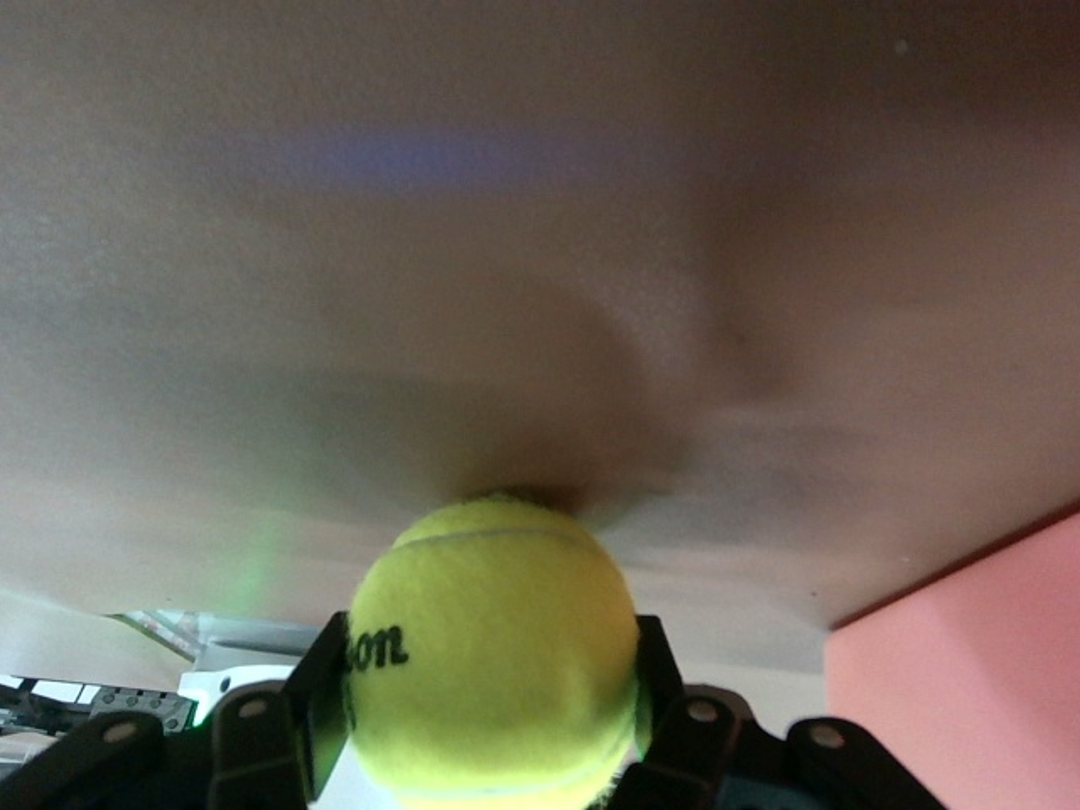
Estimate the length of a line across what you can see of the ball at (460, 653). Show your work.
Actual size ~ 5.7 cm
Edge pixels: (348, 653), (637, 653)
Size in pixels = 637 - 348 = 289 px
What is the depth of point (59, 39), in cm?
6.4
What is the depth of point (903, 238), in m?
0.075
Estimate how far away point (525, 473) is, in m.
0.134
